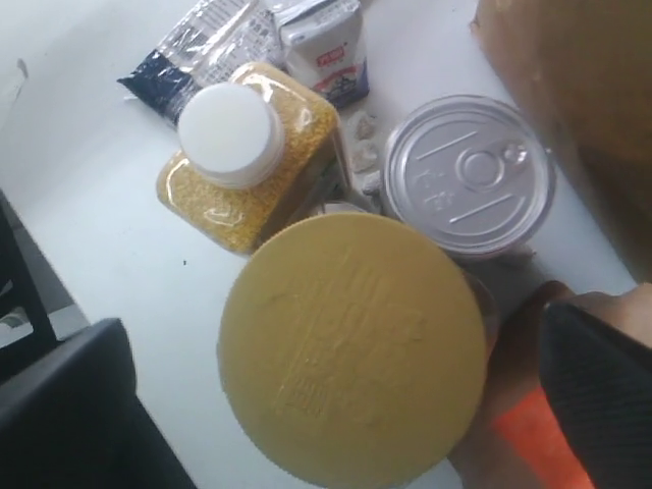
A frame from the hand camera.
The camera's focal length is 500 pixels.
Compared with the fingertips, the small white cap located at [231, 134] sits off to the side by four centimetres left.
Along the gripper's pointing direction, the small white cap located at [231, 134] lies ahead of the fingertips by nine centimetres.
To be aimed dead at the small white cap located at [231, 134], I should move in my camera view up.
